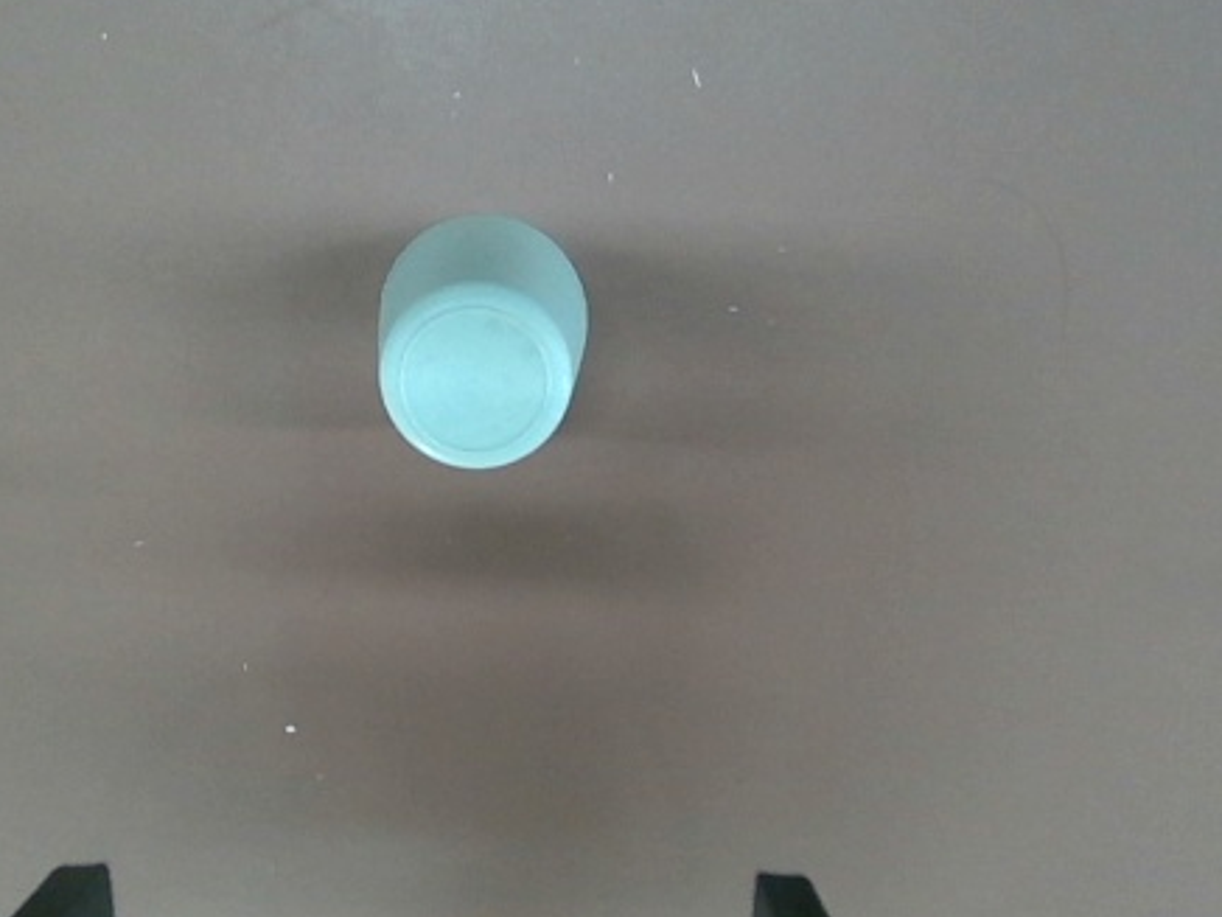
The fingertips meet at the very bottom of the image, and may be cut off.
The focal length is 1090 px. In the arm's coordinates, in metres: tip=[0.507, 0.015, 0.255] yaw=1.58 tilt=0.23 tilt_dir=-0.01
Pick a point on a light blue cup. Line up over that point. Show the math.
Light blue cup: at (486, 304)
Where the gripper would land: (480, 429)
Gap right in the picture: about 0.005 m
Gap up in the picture: about 0.060 m
Picture right, in the arm's axes = (cos(yaw), sin(yaw)) = (cos(1.58), sin(1.58)) = (-0.009, 1.000)
Picture up, in the arm's axes = (-sin(yaw), cos(yaw)) = (-1.000, -0.009)
Move = gap right * picture right + gap up * picture up = 0.005 * (-0.009, 1.000) + 0.060 * (-1.000, -0.009) = (-0.060, 0.004) m
Target = tip + move = (0.507, 0.015) + (-0.060, 0.004) = (0.447, 0.019) m
Length of the move = sqrt((-0.060)^2 + 0.004^2) = 0.060 m
Already lined up (within 0.02 m)? 0.060 >= 0.02, so no
